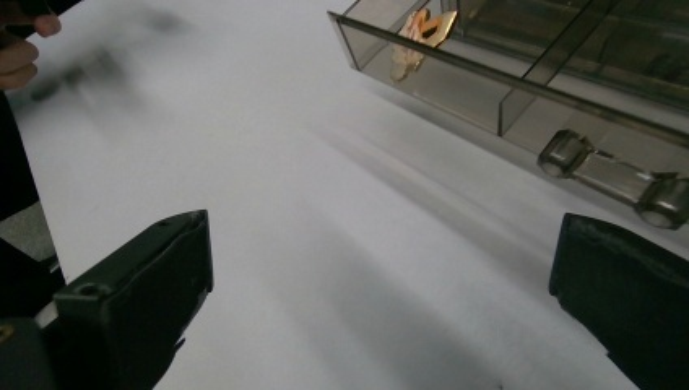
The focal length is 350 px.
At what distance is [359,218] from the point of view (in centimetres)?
16.1

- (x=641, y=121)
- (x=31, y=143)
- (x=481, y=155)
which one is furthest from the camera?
(x=31, y=143)

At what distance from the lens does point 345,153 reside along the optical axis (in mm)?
184

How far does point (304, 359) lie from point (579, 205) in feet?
0.393

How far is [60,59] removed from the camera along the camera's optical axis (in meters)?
0.393

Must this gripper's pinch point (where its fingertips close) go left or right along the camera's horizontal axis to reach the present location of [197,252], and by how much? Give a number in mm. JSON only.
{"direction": "left", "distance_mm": 40}

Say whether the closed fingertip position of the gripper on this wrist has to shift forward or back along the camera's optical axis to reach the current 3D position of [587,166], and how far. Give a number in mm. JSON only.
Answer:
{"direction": "back", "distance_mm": 20}

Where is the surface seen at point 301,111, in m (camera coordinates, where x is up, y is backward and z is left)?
(0.050, -0.213, 0.026)

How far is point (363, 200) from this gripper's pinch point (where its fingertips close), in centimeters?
5.3

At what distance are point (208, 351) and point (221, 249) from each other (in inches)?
1.90

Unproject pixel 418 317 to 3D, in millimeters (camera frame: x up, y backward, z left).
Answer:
(-46, -131, -28)

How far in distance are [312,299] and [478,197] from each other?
0.081m

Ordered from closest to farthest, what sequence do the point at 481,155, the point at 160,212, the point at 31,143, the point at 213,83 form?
1. the point at 481,155
2. the point at 160,212
3. the point at 213,83
4. the point at 31,143

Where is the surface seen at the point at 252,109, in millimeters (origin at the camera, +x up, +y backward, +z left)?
(55, -229, 59)

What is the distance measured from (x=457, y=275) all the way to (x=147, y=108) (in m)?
0.263

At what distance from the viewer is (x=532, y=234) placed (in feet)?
0.434

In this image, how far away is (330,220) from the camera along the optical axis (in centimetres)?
16.6

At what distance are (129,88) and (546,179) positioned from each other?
0.323 m

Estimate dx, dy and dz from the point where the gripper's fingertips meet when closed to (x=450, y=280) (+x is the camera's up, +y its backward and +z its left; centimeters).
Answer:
(-2.6, -2.1, -3.2)

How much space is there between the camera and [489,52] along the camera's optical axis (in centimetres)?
18.8

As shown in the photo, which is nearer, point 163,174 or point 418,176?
point 418,176

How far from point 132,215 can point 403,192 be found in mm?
166

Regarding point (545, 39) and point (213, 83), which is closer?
point (545, 39)

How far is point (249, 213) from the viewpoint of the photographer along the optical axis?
18.5cm

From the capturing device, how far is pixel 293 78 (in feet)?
0.761

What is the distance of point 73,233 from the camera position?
8.82 inches

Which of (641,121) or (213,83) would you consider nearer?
(641,121)
